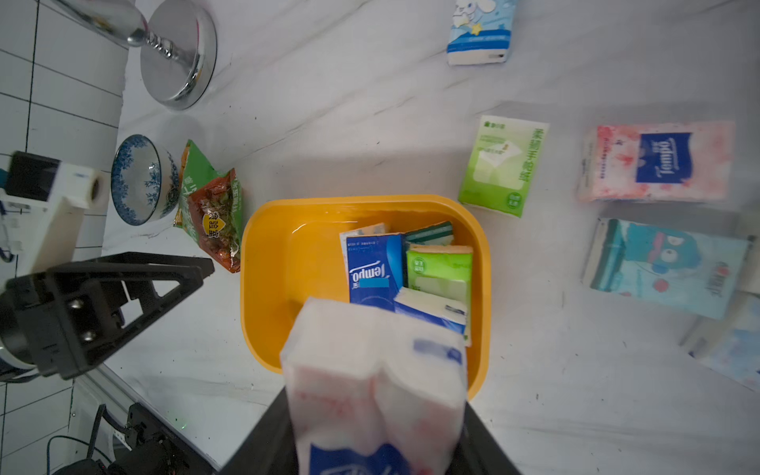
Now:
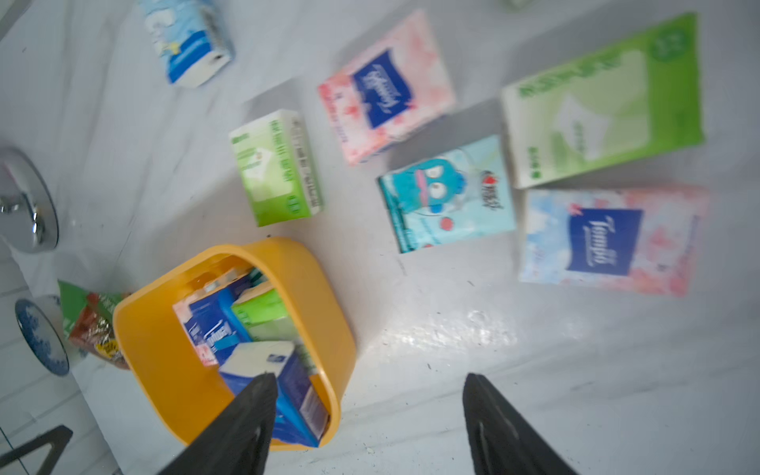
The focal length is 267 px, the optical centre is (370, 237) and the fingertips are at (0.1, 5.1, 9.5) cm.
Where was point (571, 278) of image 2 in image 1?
[755, 381]
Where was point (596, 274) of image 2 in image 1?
out of view
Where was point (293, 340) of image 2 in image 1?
[462, 307]
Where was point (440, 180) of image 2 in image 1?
[677, 249]
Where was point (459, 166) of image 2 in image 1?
[702, 248]
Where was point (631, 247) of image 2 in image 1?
out of view
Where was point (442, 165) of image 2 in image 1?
[685, 239]
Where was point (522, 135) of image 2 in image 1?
out of view
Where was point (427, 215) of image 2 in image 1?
[646, 270]
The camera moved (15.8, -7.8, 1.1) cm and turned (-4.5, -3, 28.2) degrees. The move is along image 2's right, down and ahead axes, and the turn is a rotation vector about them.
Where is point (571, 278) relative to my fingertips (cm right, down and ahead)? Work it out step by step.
In image 1: (755, 381)
Lens distortion: small
With the camera's turn undone = (755, 381) rotated by (4.5, 3, -28.2) degrees = (817, 153)
Parallax in x = 817 − 571 = 246 px
Pixels from centre = 817 − 370 = 447 px
Depth = (focal length × move right − pixels from centre × move ahead) / parallax = (267 × 15.8 − 447 × 1.1) / 246 = (4218.6 − 491.7) / 246 = 3726.9 / 246 = 15.2 cm
Right of the camera = (x − centre x) × depth / focal length = (571 − 370) × 15.2 / 267 = 11.4 cm
Down from the camera = (y − centre y) × depth / focal length = (278 − 237) × 15.2 / 267 = 2.3 cm
Offset = (right, down, depth) − fingertips = (11.4, 2.3, 15.2) − (0.1, 5.1, 9.5) = (11.3, -2.8, 5.7) cm
Is that point where the fingertips would close? no
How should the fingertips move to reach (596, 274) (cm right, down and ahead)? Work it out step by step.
In image 1: out of view, so can't triangulate
Depth ≈ 15.4 cm
Right of the camera = (x − centre x) × depth / focal length = (596 − 370) × 15.4 / 267 = 13.0 cm
Down from the camera = (y − centre y) × depth / focal length = (274 − 237) × 15.4 / 267 = 2.1 cm
Offset = (right, down, depth) − fingertips = (13.0, 2.1, 15.4) − (0.1, 5.1, 9.5) = (12.9, -3.0, 5.9) cm
Is that point where the fingertips would close? no
